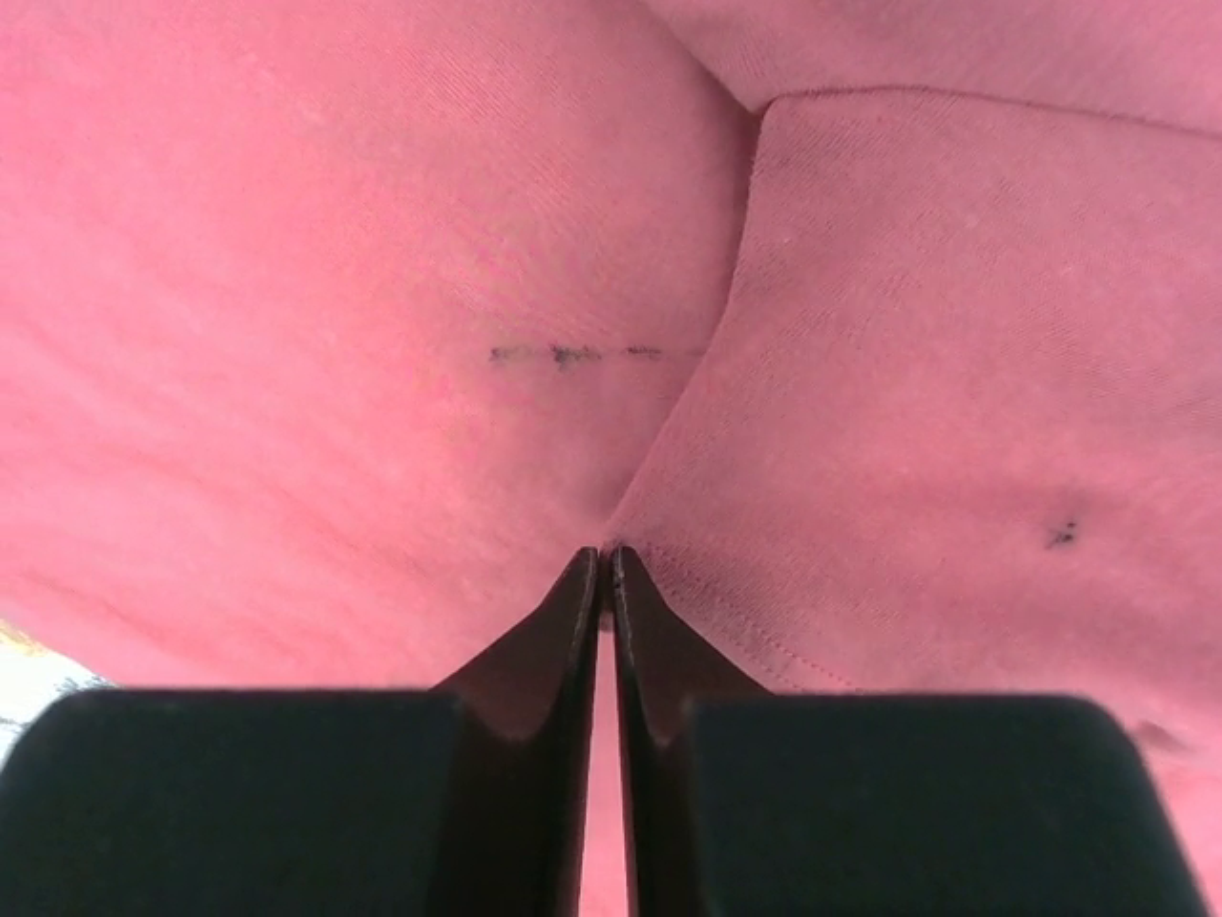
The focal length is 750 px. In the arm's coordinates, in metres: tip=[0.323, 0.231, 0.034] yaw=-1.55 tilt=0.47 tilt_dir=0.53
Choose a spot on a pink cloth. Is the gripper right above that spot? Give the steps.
Pink cloth: pixel (401, 304)
Where the gripper would land: (616, 538)
Gap right in the picture ~ -0.048 m
Gap up in the picture ~ 0.045 m
Picture right, in the arm's axes = (cos(yaw), sin(yaw)) = (cos(-1.55), sin(-1.55)) = (0.021, -1.000)
Picture up, in the arm's axes = (-sin(yaw), cos(yaw)) = (1.000, 0.021)
Move = gap right * picture right + gap up * picture up = -0.048 * (0.021, -1.000) + 0.045 * (1.000, 0.021) = (0.044, 0.049) m
Goal = tip + move = (0.323, 0.231) + (0.044, 0.049) = (0.367, 0.280) m
Length of the move = sqrt(0.044**2 + 0.049**2) = 0.066 m
Lined up (within 0.02 m)? 0.066 >= 0.02, so no
